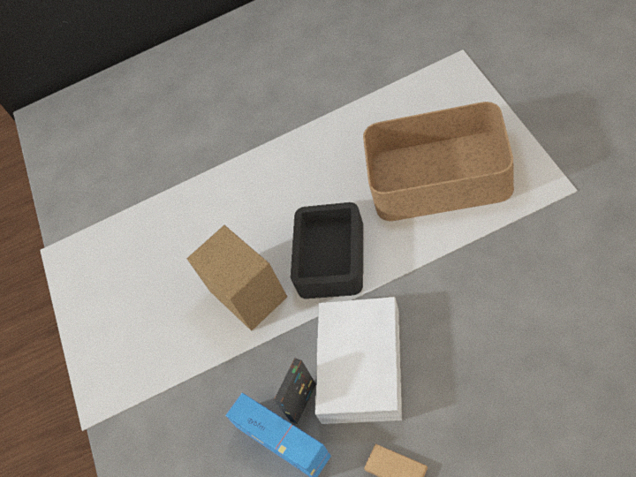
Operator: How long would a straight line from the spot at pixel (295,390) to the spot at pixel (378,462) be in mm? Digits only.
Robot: 111
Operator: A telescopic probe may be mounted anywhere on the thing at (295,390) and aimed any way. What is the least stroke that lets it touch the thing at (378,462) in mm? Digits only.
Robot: 89
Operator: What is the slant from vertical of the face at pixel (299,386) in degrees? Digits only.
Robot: 0
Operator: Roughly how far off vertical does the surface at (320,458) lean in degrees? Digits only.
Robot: 0
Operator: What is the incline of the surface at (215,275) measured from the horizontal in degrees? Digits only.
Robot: 0
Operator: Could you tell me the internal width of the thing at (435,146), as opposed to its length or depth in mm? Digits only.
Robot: 105
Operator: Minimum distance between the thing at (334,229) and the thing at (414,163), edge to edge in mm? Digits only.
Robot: 20
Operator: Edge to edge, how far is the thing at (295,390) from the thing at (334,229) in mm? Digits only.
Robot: 103
